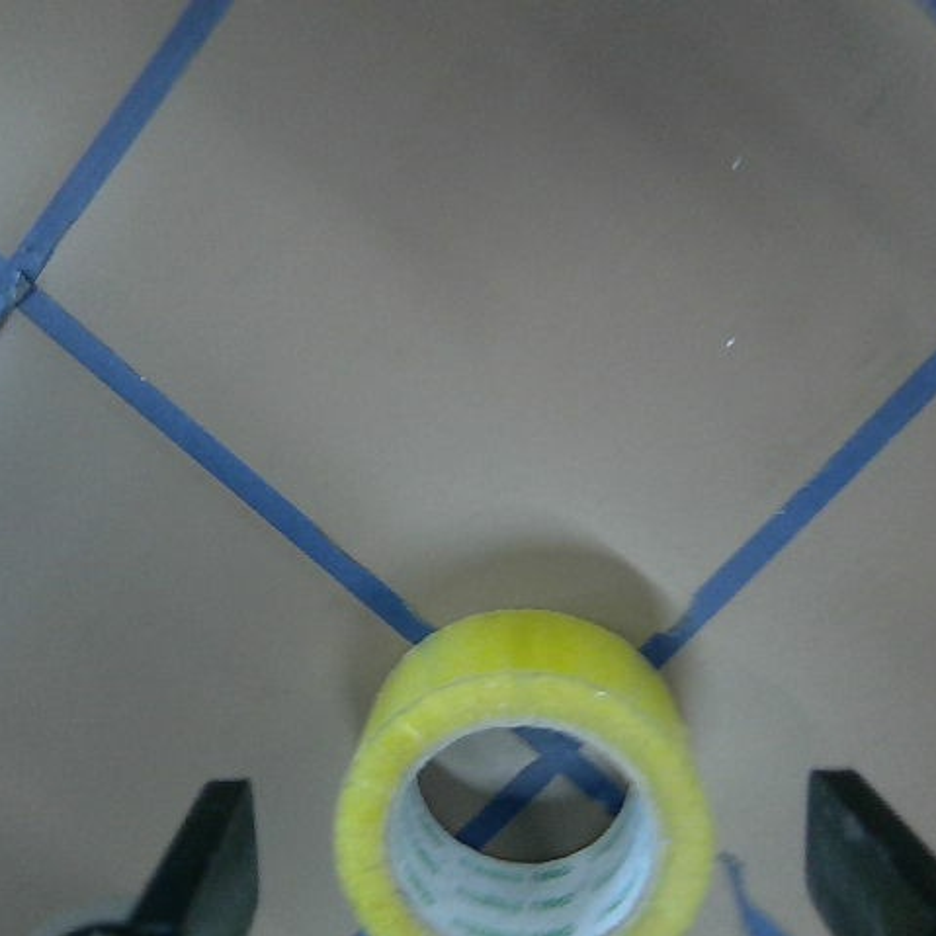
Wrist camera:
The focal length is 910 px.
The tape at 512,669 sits 0.10 m from the gripper's fingertips.
